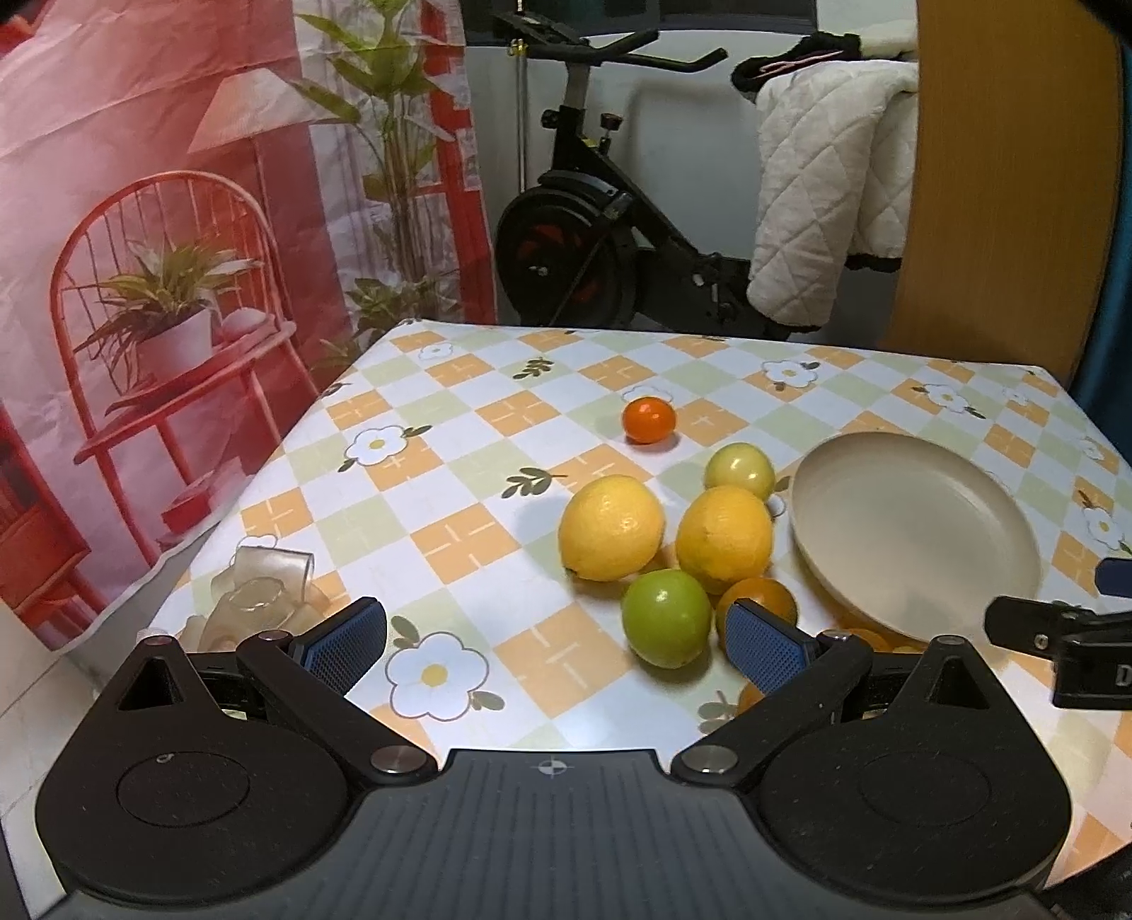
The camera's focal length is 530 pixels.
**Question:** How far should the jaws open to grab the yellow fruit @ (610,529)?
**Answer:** Around 58 mm, I'd say.

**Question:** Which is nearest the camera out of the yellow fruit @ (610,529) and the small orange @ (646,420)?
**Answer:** The yellow fruit, by the look of it.

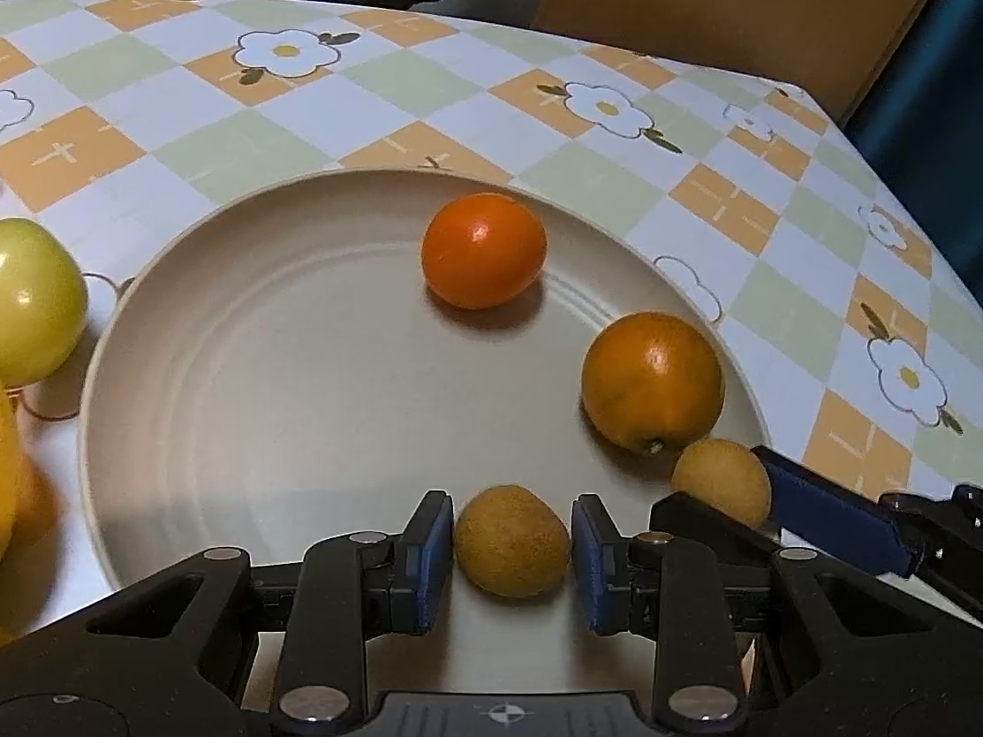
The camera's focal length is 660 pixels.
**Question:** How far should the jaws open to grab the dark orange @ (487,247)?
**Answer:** Around 40 mm, I'd say.

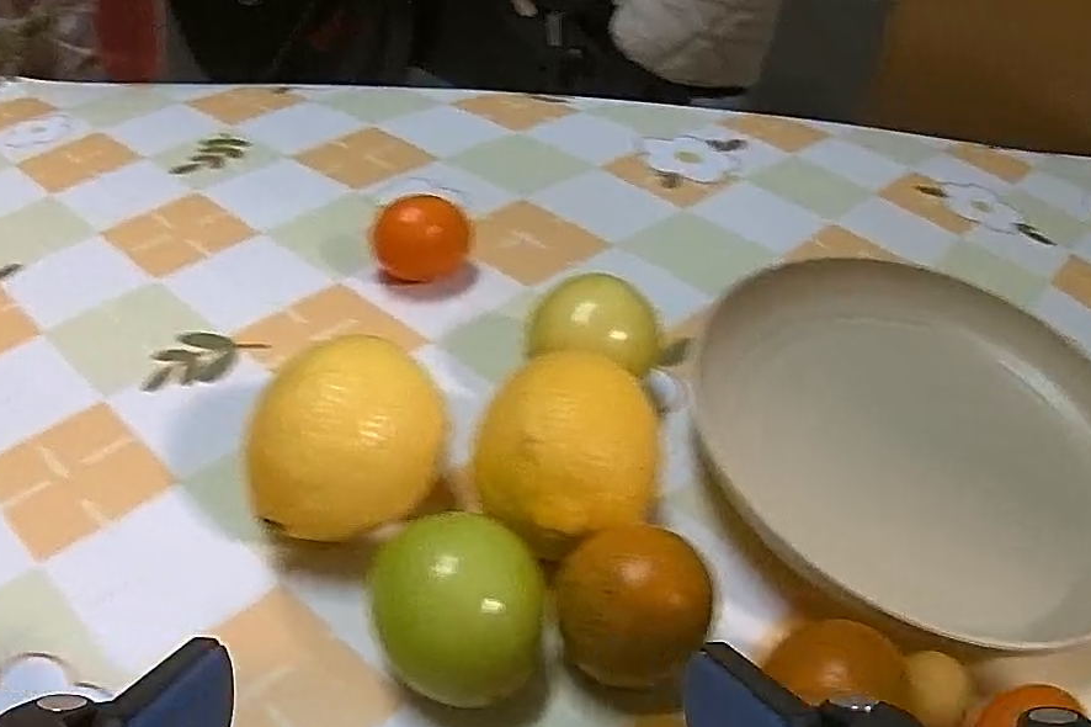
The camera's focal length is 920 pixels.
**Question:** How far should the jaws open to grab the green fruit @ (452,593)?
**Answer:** Around 42 mm, I'd say.

